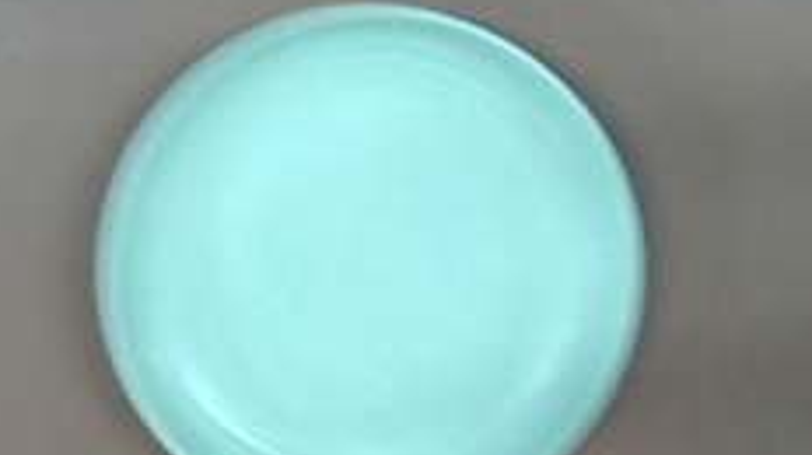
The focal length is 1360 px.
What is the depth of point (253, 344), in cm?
53.2
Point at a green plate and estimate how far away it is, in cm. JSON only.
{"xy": [372, 225], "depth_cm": 51.9}
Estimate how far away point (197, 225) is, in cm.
51.5
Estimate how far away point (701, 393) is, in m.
0.547
